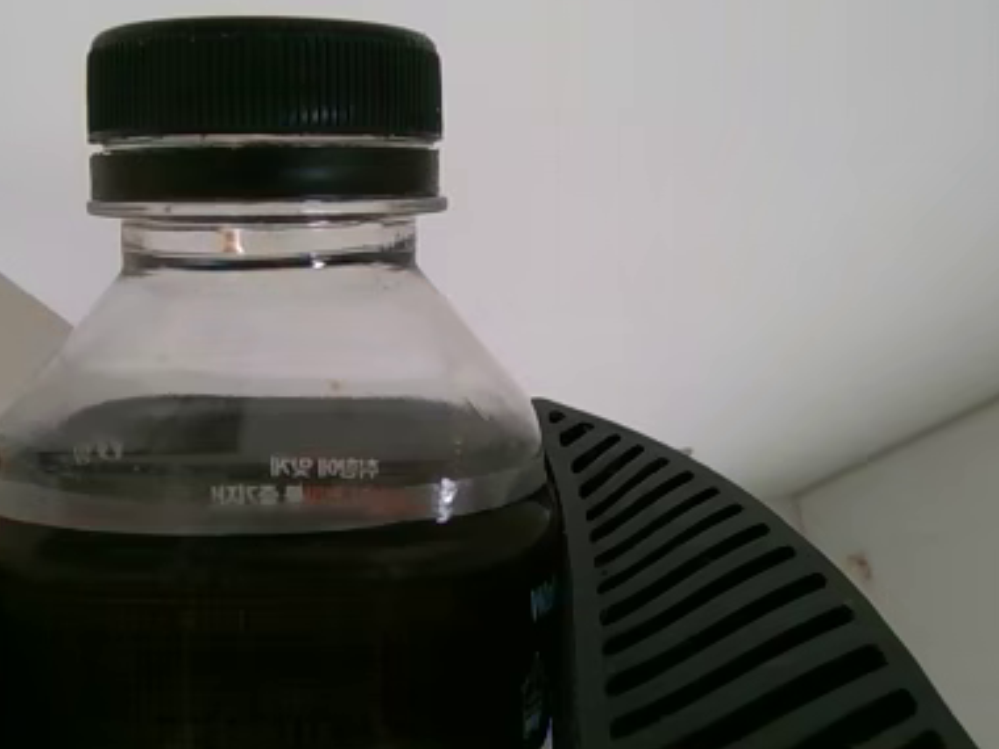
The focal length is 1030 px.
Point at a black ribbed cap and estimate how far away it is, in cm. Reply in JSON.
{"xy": [237, 85], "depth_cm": 9.6}
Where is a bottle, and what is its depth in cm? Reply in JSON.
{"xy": [261, 597], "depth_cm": 8.7}
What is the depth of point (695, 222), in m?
0.81
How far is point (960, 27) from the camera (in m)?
0.64
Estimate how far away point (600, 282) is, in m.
0.90
